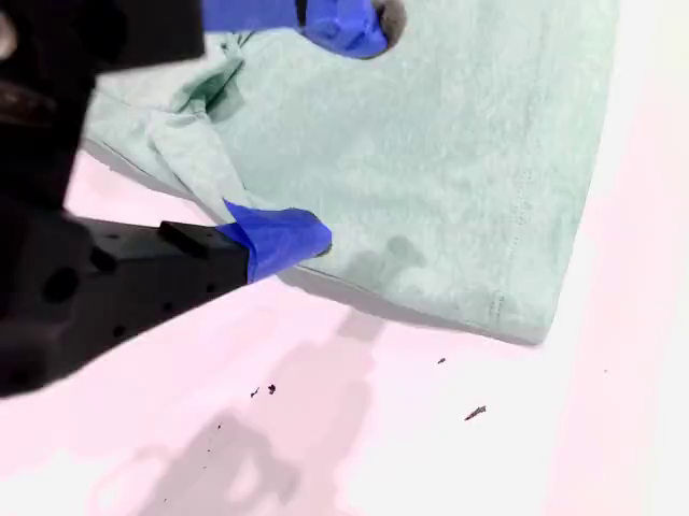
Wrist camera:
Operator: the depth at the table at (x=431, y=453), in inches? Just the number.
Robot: 5.6
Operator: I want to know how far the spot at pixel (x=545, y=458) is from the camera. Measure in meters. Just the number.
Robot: 0.133
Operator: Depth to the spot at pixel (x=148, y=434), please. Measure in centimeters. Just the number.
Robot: 17.1
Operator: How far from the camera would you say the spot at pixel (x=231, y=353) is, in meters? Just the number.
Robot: 0.172
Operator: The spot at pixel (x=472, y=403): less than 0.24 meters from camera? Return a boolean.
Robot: true
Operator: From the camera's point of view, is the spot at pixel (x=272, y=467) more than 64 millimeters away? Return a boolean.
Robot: true
